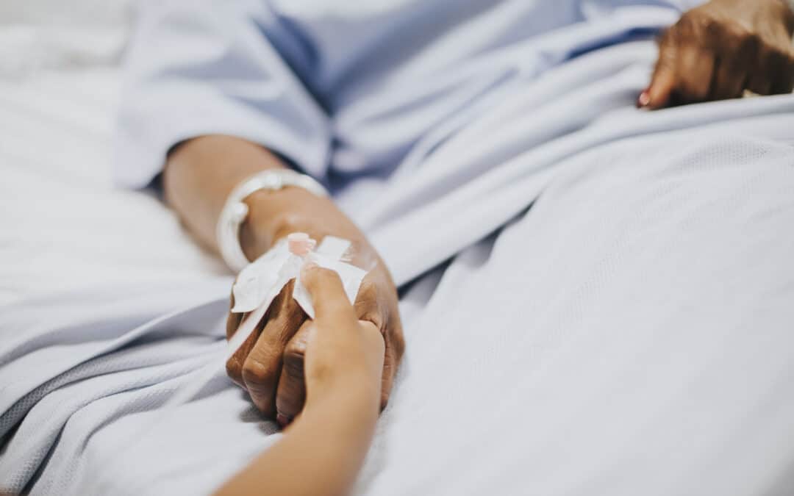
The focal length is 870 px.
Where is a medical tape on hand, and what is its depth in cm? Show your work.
Position in the image: (277, 278)
Endpoints: (232, 309), (350, 245)
Size in pixels = sqrt((350 - 232)^2 + (309 - 245)^2) = 134 px
Real size ≈ 7.0 cm
Distance = focal length * real size / size in pixels = 870 * 7.0 / 134 = 45.4 cm
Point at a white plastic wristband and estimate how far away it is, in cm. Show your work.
Position in the image: (241, 209)
Endpoints: (217, 246), (292, 170)
Size in pixels = sqrt((292 - 217)^2 + (246 - 170)^2) = 107 px
Real size ≈ 6.9 cm
Distance = focal length * real size / size in pixels = 870 * 6.9 / 107 = 56.1 cm
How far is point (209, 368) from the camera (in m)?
0.469
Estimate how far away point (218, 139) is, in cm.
63.4
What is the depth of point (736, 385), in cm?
38.6
